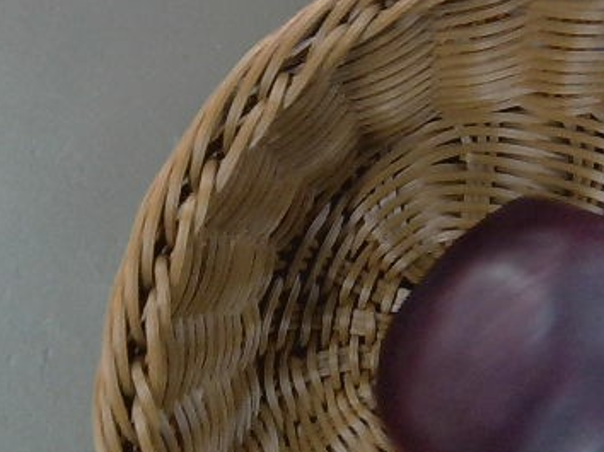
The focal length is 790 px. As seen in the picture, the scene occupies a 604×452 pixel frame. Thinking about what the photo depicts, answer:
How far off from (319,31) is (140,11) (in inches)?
3.53

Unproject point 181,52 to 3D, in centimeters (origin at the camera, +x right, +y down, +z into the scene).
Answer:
(-3.9, -5.6, 25.5)

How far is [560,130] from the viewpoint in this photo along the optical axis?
0.810 feet

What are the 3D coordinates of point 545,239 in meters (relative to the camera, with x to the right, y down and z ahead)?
(0.064, 0.004, 0.208)

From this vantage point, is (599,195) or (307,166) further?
(599,195)

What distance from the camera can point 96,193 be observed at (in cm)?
25.7

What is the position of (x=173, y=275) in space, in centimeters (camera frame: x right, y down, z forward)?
(-3.1, 1.2, 19.0)

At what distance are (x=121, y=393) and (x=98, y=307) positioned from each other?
73 millimetres

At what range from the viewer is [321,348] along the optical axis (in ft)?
0.819

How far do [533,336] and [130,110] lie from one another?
142 mm

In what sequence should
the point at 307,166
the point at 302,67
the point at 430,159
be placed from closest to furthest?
the point at 302,67 → the point at 307,166 → the point at 430,159

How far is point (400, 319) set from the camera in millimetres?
221

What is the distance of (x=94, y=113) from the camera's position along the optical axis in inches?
10.07

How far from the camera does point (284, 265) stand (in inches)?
9.70

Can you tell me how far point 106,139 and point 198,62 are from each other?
1.53 inches

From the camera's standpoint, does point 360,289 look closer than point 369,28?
No

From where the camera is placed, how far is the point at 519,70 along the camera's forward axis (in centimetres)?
22.8

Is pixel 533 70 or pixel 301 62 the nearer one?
pixel 301 62

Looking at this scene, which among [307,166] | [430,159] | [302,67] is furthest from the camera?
[430,159]

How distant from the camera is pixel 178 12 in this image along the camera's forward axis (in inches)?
10.03

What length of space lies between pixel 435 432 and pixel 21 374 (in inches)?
5.37

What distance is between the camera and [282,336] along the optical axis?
24.8cm

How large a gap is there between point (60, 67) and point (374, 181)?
0.353 ft
